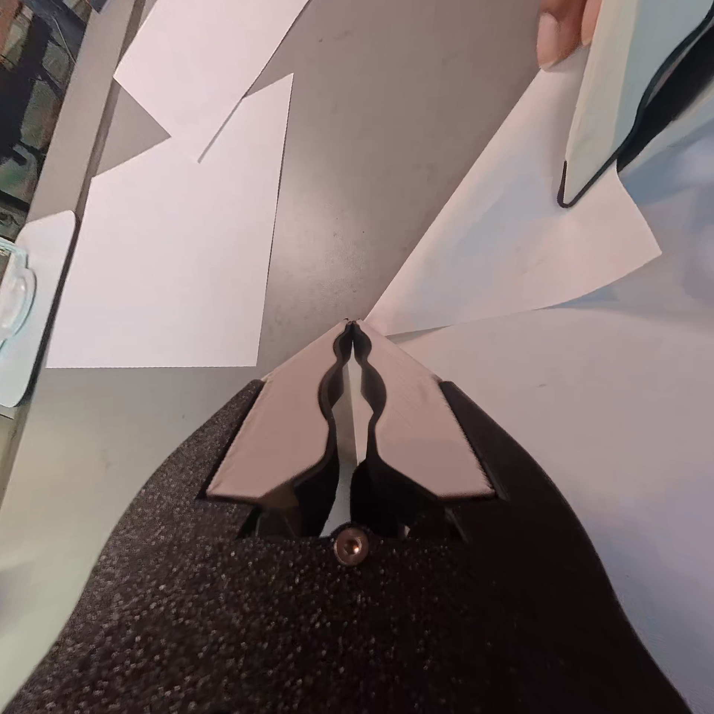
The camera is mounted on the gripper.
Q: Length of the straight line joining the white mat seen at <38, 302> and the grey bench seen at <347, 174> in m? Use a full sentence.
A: The 3D distance between the white mat seen at <38, 302> and the grey bench seen at <347, 174> comes to 0.386 m.
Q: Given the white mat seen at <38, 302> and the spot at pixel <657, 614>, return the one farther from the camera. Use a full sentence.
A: Of the white mat seen at <38, 302> and the spot at pixel <657, 614>, the one sitting further away is the white mat seen at <38, 302>.
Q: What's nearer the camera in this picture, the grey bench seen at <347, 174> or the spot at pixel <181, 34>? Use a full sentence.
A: Between the grey bench seen at <347, 174> and the spot at pixel <181, 34>, the one closer to the camera is the grey bench seen at <347, 174>.
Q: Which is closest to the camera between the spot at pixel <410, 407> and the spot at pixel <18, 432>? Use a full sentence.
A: For the spot at pixel <410, 407> versus the spot at pixel <18, 432>, closer to the camera is the spot at pixel <410, 407>.
